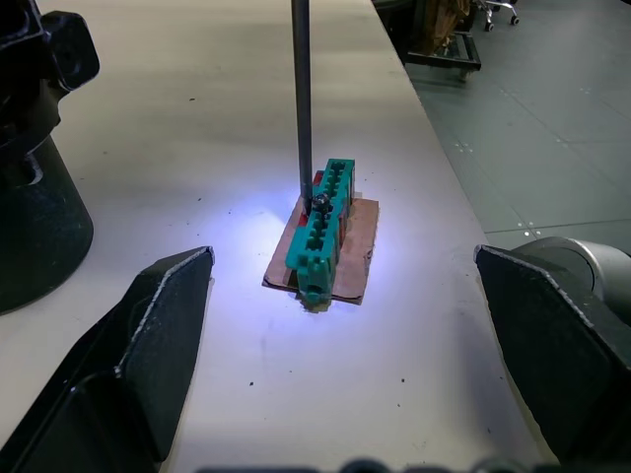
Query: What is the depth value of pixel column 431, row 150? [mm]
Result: Its depth is about 164 mm.
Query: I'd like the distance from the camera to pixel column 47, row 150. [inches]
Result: Close to 3.7 in.
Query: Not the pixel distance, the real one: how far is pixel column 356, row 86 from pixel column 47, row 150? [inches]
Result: They're about 6.2 in apart.
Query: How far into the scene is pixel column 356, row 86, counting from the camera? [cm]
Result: Looks like 21.0 cm.
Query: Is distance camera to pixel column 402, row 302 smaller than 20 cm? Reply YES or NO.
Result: YES
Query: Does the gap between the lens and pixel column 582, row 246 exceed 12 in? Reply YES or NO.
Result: NO
